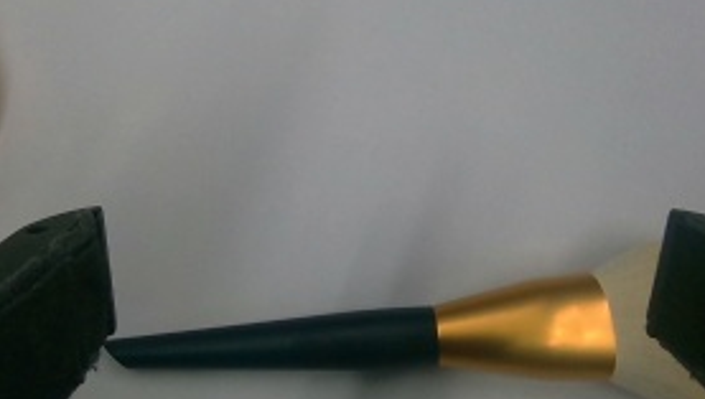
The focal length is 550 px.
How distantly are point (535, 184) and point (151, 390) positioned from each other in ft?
0.462

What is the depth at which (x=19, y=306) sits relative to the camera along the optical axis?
0.206 ft

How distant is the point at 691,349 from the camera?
8.6 cm

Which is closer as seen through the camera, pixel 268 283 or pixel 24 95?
pixel 268 283

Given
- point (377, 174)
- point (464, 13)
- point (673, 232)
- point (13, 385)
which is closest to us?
point (13, 385)

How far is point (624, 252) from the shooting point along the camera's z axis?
0.543 feet

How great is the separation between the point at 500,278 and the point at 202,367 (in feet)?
0.316

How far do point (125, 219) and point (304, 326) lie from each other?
2.93 inches

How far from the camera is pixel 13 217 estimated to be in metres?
0.186

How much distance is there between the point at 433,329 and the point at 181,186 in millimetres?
98

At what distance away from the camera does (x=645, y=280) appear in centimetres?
15.3

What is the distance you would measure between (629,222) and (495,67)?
0.072 meters

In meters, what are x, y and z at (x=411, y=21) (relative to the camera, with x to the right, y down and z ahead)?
(0.022, -0.069, 0.213)

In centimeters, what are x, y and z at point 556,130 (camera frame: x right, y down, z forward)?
(7.1, -2.4, 19.7)

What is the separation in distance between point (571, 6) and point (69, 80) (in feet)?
0.638

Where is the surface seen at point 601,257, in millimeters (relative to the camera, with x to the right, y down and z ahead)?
(80, 19, 181)

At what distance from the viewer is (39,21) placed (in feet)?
0.705

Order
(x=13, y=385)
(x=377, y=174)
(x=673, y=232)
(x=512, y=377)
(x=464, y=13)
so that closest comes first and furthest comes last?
1. (x=13, y=385)
2. (x=673, y=232)
3. (x=512, y=377)
4. (x=377, y=174)
5. (x=464, y=13)

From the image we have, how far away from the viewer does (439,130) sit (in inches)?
7.76

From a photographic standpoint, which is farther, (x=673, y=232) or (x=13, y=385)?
(x=673, y=232)

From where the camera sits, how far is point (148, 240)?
18.3 cm

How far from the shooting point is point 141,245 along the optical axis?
0.600 feet

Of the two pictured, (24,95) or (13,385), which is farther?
(24,95)
